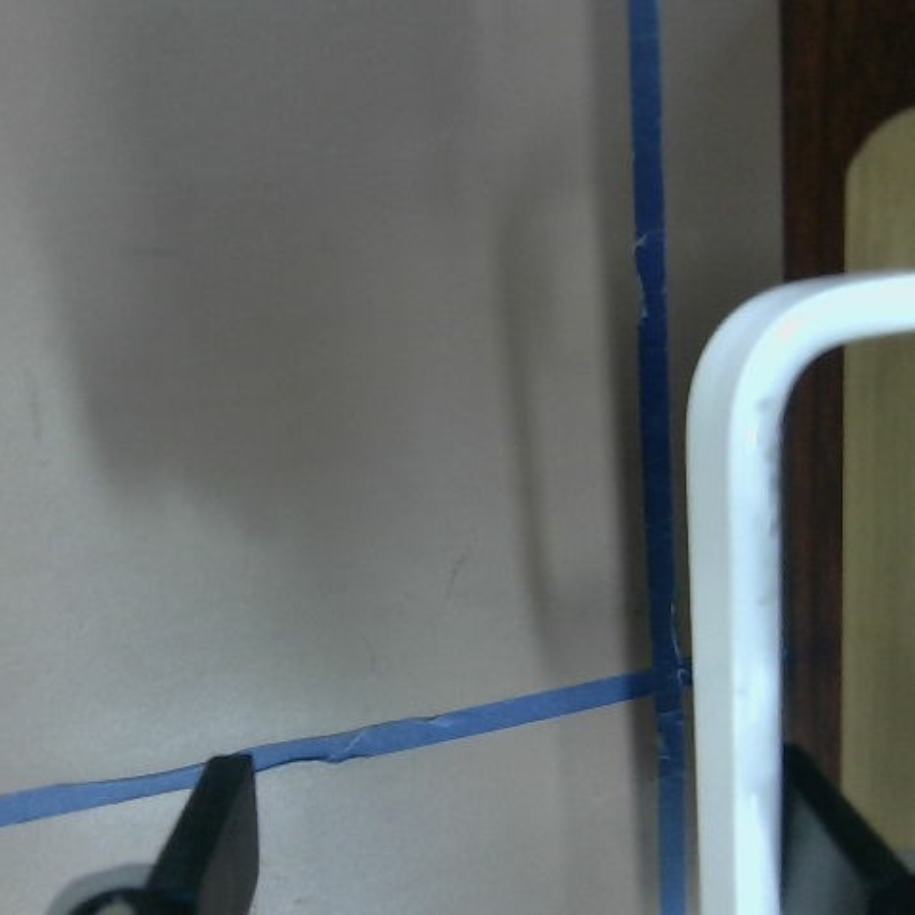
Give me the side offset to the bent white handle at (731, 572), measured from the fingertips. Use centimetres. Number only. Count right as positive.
3.6
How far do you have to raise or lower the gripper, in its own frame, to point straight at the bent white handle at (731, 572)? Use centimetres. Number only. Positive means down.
-4.1
